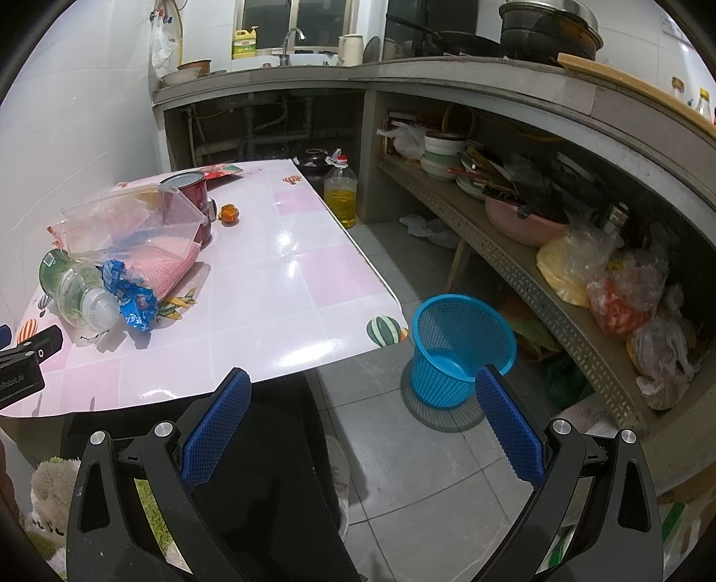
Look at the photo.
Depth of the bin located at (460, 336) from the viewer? About 74 centimeters.
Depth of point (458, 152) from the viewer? About 81 centimeters.
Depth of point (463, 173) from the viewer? About 62 centimeters.
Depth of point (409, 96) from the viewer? About 94 centimeters.
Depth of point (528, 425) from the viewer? About 7 centimeters.
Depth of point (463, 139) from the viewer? About 80 centimeters.
